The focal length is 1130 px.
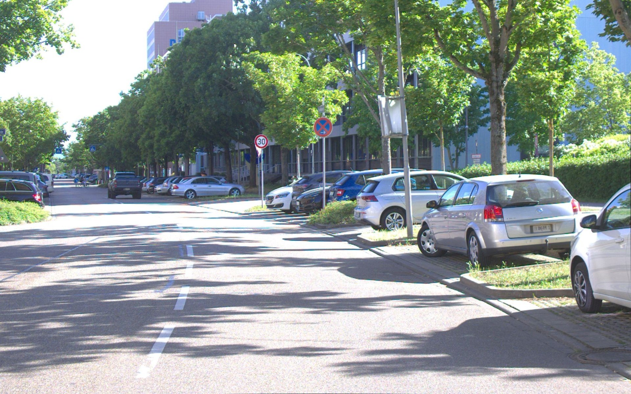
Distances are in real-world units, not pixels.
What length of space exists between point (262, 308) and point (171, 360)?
3.81 metres

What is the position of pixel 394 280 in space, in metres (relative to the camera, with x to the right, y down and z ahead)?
(1.23, 1.31, 17.02)

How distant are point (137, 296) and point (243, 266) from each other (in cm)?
462

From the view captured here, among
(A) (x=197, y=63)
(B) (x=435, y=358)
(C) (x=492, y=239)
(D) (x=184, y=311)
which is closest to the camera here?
(B) (x=435, y=358)

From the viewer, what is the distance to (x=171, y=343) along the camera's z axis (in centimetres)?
1040

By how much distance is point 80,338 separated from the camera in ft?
35.4

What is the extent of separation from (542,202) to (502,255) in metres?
1.03

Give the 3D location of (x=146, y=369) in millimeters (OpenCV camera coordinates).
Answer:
(-1336, 1401, 8994)

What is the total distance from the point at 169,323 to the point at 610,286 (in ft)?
15.1

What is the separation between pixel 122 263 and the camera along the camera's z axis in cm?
1958

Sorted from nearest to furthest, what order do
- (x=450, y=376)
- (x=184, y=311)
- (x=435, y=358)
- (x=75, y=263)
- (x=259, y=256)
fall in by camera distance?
(x=450, y=376) < (x=435, y=358) < (x=184, y=311) < (x=75, y=263) < (x=259, y=256)

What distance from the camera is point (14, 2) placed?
36484mm

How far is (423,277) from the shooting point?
700 inches

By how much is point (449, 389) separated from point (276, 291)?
7.08 metres

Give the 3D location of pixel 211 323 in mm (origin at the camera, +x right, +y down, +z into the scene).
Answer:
(-1084, 1377, 11956)

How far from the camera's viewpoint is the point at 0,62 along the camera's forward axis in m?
39.6

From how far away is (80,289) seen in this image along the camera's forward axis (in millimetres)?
15447

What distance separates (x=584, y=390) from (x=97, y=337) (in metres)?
4.77

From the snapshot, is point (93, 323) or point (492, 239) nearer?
point (93, 323)

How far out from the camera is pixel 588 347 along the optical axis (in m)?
10.2

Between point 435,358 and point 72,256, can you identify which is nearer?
point 435,358

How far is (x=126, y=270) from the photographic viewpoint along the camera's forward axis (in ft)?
60.4

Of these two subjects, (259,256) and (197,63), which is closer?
(259,256)
